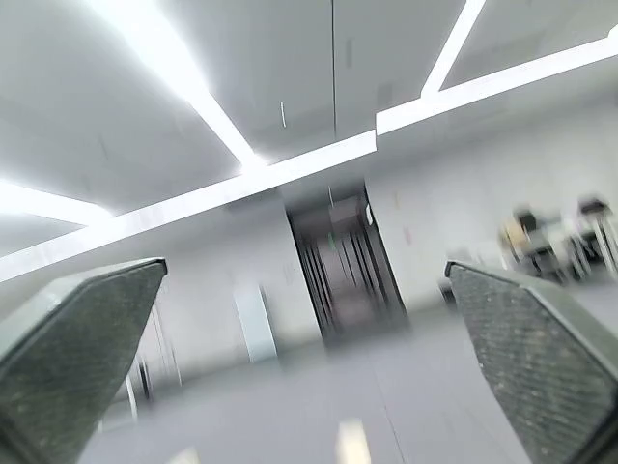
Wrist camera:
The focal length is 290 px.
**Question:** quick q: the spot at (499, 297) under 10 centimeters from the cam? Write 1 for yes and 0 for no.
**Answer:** 1

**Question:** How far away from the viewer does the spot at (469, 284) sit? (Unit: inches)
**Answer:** 3.2

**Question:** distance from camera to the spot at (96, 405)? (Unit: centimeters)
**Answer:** 6.2

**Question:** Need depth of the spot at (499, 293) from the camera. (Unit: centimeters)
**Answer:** 6.8

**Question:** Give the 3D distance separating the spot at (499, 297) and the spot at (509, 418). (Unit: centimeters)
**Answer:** 2.7

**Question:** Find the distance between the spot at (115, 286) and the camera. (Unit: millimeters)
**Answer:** 69

